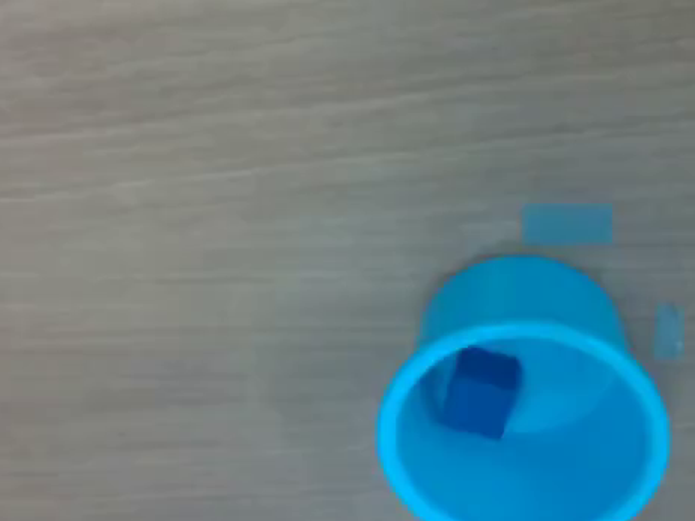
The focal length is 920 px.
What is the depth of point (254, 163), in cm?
34.9
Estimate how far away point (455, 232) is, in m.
0.356
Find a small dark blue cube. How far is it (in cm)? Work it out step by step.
Position in the image: (485, 381)
Edges: (471, 433), (492, 353)
Apparent span = √((492 − 471)² + (433 − 353)²) = 83 px
Real span ≈ 3.3 cm
Depth = focal length × real span / apparent span = 920 × 3.3 / 83 = 36.6 cm
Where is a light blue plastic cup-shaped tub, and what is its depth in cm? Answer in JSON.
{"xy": [578, 463], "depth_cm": 36.5}
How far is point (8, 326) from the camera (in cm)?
39.8
